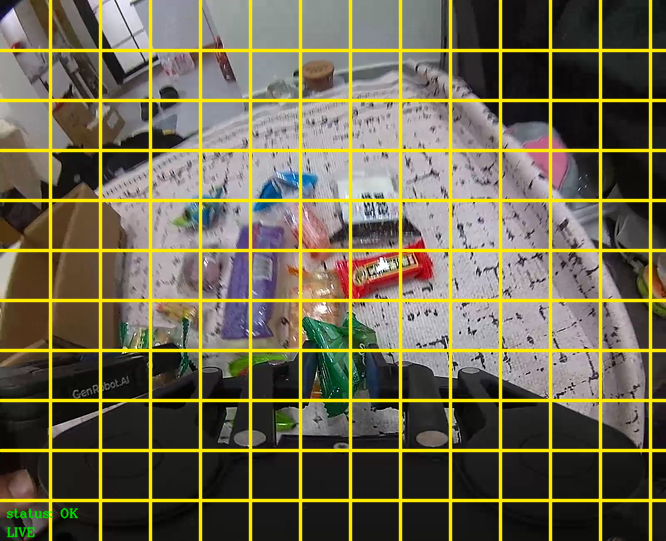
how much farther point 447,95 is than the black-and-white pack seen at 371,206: 2.4 inches
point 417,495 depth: 1.6 inches
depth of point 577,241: 6.9 inches
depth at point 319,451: 2.1 inches
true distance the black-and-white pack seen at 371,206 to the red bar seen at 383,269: 2.0 inches
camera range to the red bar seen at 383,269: 9.0 inches
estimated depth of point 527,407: 2.4 inches
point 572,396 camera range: 6.2 inches
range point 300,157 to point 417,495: 13.0 inches
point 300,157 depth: 12.6 inches
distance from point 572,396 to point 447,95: 12.8 inches
